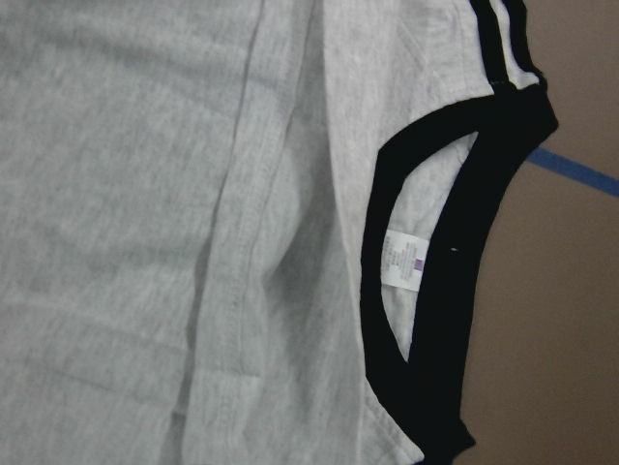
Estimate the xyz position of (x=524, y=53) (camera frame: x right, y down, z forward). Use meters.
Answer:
(0.110, -0.091, 0.230)

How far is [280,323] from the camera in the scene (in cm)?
19.5

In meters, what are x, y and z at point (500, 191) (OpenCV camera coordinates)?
(0.097, -0.020, 0.228)

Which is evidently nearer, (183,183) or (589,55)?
(183,183)

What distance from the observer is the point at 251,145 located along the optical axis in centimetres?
19.4

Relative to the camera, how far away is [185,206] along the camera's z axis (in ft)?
0.62

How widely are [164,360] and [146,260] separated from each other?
0.04 metres

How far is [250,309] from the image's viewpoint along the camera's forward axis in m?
0.18

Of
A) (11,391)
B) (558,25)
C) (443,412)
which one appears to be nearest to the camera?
(11,391)

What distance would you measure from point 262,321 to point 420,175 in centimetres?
10.3

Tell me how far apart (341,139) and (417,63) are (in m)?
0.06

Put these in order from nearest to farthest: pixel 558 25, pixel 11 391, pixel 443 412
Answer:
pixel 11 391 → pixel 443 412 → pixel 558 25

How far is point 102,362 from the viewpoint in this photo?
6.76 inches

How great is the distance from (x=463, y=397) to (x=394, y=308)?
0.191 ft

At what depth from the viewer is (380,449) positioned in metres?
0.20

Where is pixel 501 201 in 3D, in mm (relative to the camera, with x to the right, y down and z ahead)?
(98, -15, 231)

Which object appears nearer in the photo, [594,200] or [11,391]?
[11,391]

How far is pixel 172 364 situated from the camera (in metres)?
0.18

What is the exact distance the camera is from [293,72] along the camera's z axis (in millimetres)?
201

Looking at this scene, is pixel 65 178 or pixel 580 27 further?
pixel 580 27

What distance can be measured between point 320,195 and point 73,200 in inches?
4.03

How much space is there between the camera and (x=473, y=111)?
0.22 meters

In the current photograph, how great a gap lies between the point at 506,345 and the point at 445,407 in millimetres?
46
